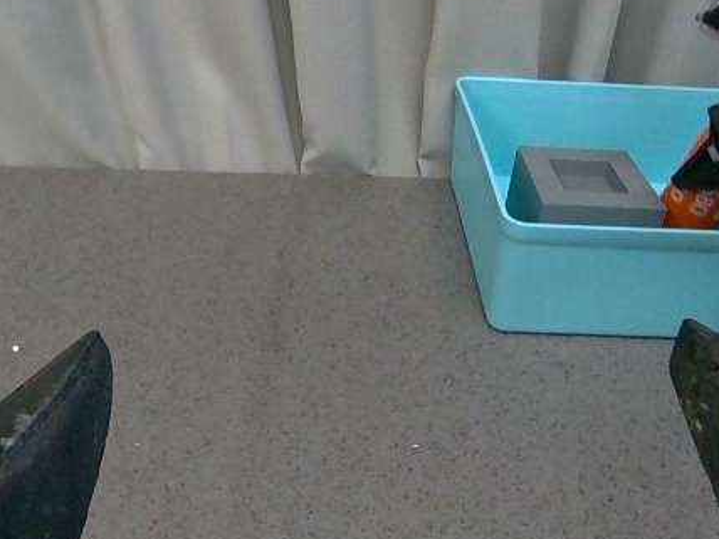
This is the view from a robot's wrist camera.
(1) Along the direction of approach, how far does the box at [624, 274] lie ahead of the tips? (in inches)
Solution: 11.4
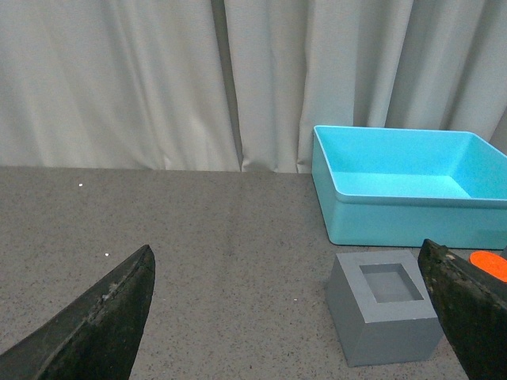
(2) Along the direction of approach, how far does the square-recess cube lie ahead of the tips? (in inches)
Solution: 5.2
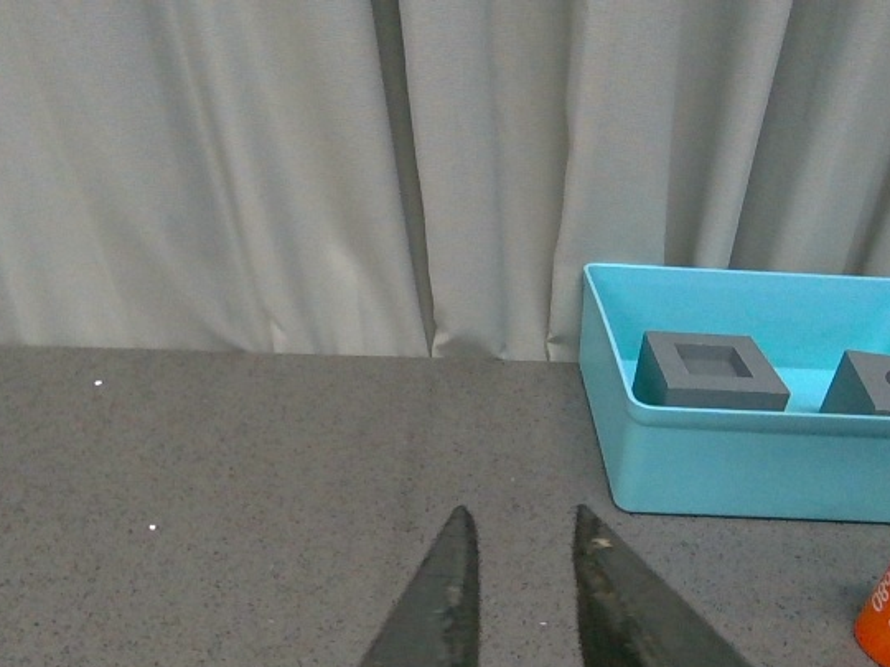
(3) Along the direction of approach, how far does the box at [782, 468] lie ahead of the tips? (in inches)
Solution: 11.4
